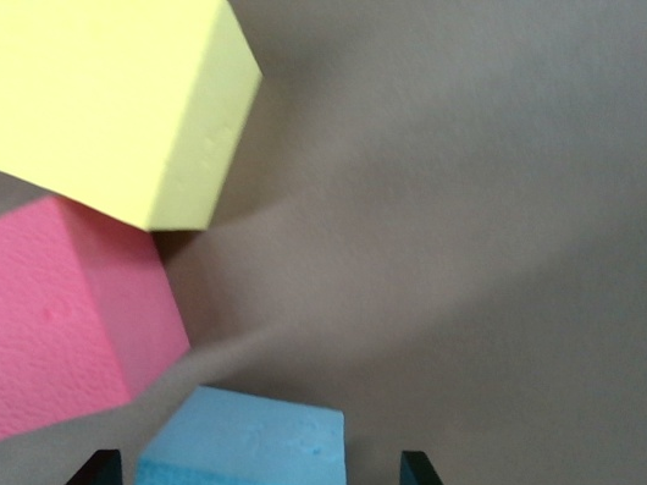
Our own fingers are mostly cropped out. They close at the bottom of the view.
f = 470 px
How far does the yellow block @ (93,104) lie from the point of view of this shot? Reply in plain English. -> The distance from the camera to the yellow block @ (93,104) is 116mm.
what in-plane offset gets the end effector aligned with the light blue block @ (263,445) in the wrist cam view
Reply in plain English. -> Relative to where the gripper currently aims, the light blue block @ (263,445) lies 2mm to the right and 18mm up.
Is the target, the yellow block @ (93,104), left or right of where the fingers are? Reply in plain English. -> For alignment with the yellow block @ (93,104), the direction of travel is left.
